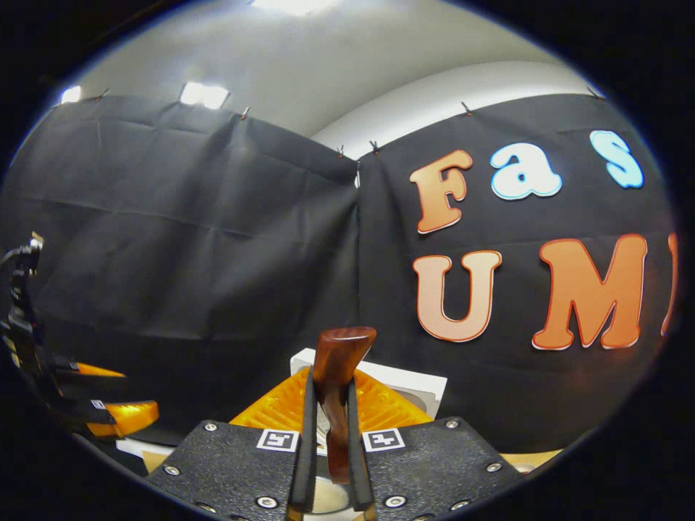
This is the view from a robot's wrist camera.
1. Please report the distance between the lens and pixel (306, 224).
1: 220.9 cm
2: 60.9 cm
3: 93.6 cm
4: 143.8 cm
3
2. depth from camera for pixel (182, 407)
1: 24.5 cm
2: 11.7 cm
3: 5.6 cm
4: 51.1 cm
4
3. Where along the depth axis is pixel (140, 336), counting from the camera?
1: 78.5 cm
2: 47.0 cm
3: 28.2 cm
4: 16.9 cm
2
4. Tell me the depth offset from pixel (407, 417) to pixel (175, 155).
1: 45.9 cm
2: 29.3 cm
1
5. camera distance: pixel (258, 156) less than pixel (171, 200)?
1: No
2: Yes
1
